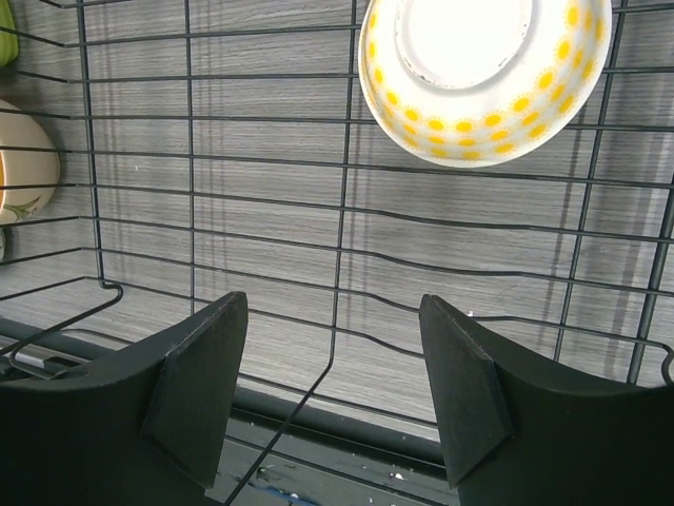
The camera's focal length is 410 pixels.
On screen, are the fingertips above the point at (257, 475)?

yes

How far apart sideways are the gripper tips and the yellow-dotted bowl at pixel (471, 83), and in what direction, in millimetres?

right 58 millimetres

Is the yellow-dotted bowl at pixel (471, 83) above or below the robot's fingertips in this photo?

above

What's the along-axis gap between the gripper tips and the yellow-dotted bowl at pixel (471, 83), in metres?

about 0.081 metres

